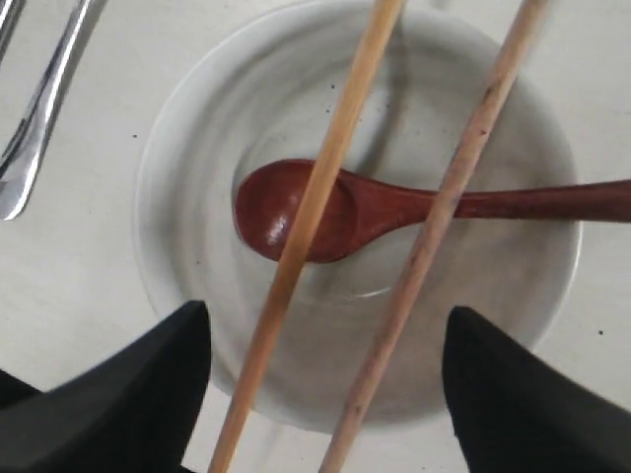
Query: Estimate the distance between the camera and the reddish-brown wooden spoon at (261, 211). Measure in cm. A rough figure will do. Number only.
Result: 18
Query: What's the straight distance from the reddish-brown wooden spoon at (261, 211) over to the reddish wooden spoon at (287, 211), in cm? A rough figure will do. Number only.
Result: 1
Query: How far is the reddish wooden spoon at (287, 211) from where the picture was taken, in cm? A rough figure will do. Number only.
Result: 18
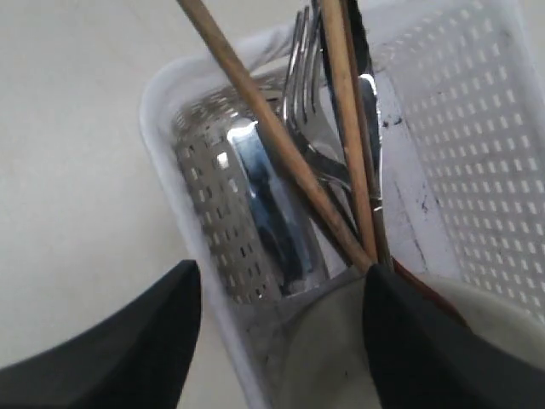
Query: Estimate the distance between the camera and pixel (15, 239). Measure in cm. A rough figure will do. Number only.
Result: 20
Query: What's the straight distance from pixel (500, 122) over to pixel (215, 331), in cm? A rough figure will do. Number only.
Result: 17
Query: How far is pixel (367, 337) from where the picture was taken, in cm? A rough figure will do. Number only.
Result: 11
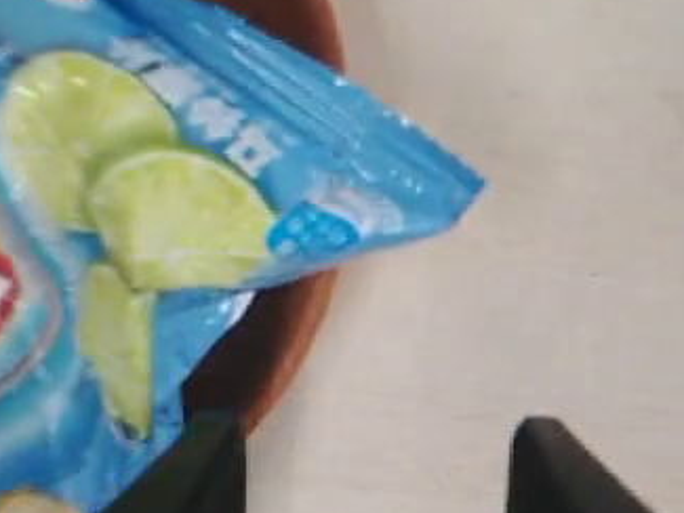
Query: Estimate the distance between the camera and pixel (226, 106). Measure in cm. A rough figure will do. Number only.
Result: 14
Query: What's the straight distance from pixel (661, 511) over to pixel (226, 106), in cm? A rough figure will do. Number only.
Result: 11
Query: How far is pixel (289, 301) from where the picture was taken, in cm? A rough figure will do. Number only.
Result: 18
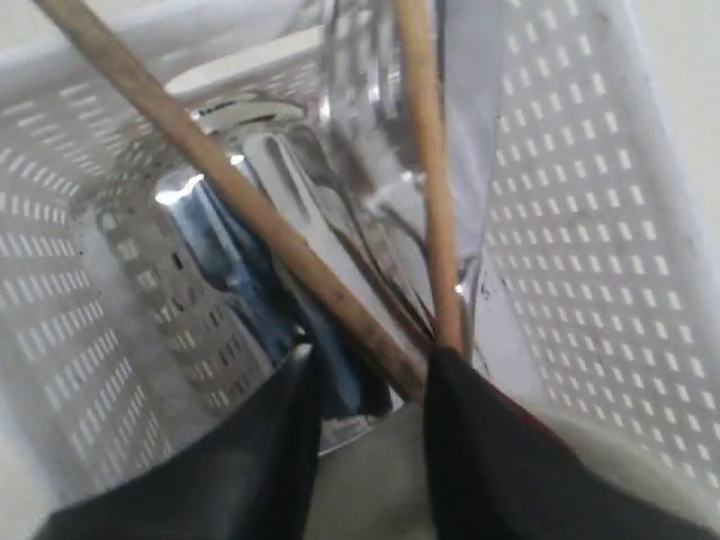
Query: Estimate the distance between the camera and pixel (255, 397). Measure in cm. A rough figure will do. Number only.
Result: 9
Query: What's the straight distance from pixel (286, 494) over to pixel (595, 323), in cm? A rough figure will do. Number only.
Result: 13
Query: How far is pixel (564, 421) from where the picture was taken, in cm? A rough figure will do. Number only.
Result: 21
